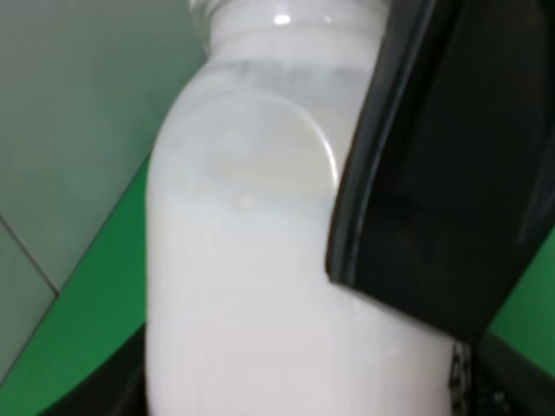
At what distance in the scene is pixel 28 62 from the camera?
1.425ft

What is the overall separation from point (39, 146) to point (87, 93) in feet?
0.235

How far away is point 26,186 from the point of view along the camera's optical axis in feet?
1.483

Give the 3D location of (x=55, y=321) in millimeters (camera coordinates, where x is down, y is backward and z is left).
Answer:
(99, -478, 204)

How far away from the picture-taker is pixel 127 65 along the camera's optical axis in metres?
0.537

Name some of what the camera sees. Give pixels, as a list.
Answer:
- bottle [244, 287]

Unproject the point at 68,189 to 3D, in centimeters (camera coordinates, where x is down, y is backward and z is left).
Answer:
(-2.1, -50.2, 20.2)

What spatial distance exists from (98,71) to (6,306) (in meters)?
0.229

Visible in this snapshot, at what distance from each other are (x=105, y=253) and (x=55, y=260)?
0.045 meters

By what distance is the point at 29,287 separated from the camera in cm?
47.6

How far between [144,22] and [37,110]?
160 millimetres

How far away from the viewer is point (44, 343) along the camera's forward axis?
0.463 meters

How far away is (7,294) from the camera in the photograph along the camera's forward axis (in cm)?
45.6

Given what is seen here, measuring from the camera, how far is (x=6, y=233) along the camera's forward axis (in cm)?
44.3

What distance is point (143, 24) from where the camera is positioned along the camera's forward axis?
0.547 meters
